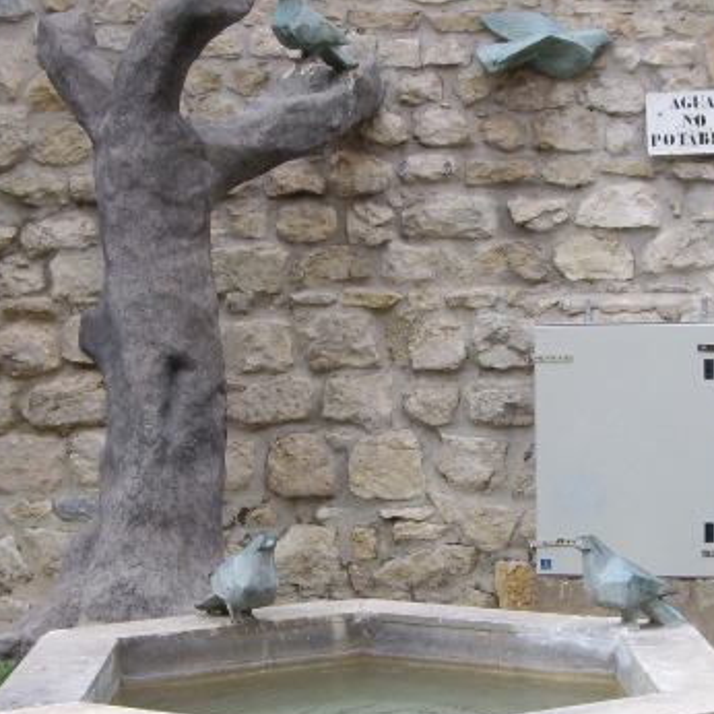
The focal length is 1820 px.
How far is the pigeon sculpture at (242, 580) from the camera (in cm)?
483.6
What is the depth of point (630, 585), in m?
4.707
